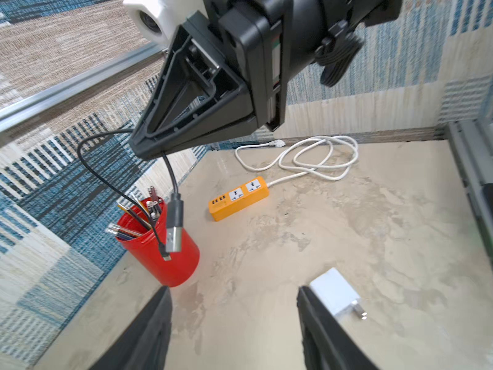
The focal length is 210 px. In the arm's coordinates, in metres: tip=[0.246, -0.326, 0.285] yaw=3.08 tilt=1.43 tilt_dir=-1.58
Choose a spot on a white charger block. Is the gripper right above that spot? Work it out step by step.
White charger block: at (333, 296)
Spot straight below the gripper: below the picture
Offset right in the picture ≈ 0.054 m
Offset up in the picture ≈ 0.104 m
Picture right, in the arm's axes = (cos(yaw), sin(yaw)) = (cos(3.08), sin(3.08)) = (-0.998, 0.062)
Picture up, in the arm's axes = (-sin(yaw), cos(yaw)) = (-0.062, -0.998)
Move = offset right · picture right + offset up · picture up = 0.054 · (-0.998, 0.062) + 0.104 · (-0.062, -0.998) = (-0.060, -0.100) m
New position = tip + move = (0.246, -0.326) + (-0.060, -0.100) = (0.186, -0.426) m
Distance to move = √((-0.060)² + (-0.100)²) = 0.117 m
Lined up (within 0.02 m)? 0.117 ≥ 0.02, so no
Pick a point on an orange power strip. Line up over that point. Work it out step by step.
Orange power strip: at (239, 198)
Spot straight below the gripper: below the picture
Offset right in the picture ≈ -0.085 m
Offset up in the picture ≈ 0.351 m
Picture right, in the arm's axes = (cos(yaw), sin(yaw)) = (cos(3.08), sin(3.08)) = (-0.998, 0.062)
Picture up, in the arm's axes = (-sin(yaw), cos(yaw)) = (-0.062, -0.998)
Move = offset right · picture right + offset up · picture up = -0.085 · (-0.998, 0.062) + 0.351 · (-0.062, -0.998) = (0.063, -0.356) m
New position = tip + move = (0.246, -0.326) + (0.063, -0.356) = (0.309, -0.682) m
Distance to move = √(0.063² + (-0.356)²) = 0.362 m
Lined up before moving (within 0.02 m)? 0.362 ≥ 0.02, so no
